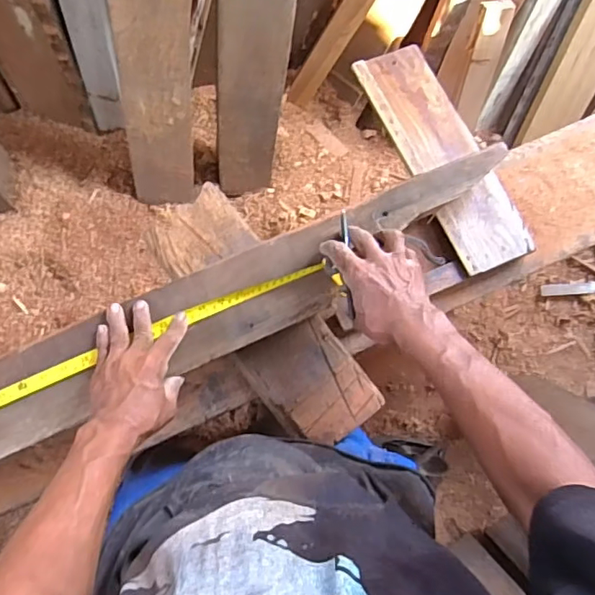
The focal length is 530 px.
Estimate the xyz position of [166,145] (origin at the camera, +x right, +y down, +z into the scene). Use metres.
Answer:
(-0.246, -0.286, 1.002)

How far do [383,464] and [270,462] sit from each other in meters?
0.156

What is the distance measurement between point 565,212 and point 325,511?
613mm

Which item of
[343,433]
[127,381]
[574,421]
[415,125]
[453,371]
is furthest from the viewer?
[574,421]

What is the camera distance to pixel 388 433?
1330 mm

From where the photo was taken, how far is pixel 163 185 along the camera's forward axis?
107.5 cm

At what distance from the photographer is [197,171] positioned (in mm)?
1134

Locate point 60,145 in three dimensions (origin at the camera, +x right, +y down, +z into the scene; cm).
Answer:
(-46.9, -29.9, 104.9)

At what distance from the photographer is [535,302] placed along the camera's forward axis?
1.344 m

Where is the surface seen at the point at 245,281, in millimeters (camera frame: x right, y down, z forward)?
(-64, -20, 658)

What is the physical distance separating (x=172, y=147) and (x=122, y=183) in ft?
0.494

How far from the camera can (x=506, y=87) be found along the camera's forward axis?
116.9 cm

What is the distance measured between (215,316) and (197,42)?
0.649m

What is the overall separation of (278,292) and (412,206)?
0.673 feet

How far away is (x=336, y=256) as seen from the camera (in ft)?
1.980

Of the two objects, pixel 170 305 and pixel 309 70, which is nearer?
pixel 170 305

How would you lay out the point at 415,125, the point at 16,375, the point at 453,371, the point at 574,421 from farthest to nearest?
the point at 574,421
the point at 415,125
the point at 16,375
the point at 453,371

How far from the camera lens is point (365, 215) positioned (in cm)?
67.0

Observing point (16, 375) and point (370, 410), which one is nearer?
point (16, 375)

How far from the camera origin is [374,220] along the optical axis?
2.210ft

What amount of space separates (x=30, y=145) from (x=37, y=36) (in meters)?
0.212

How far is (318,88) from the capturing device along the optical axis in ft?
3.942

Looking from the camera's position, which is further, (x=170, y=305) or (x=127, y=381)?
(x=170, y=305)
